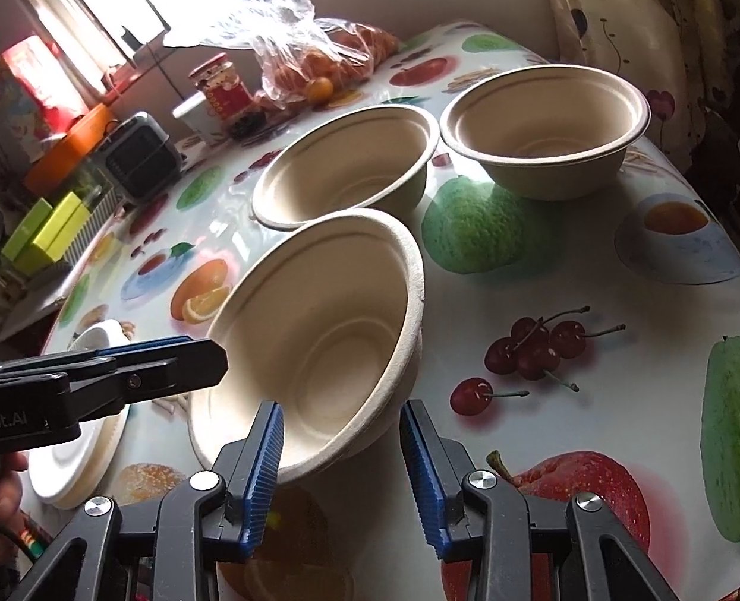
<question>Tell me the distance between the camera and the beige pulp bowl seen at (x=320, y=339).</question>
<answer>7.6 inches</answer>
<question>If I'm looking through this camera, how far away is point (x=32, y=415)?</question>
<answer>2.4 inches</answer>
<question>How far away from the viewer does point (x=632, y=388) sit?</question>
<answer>4.8 inches</answer>
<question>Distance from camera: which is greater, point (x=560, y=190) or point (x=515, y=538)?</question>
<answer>point (x=560, y=190)</answer>
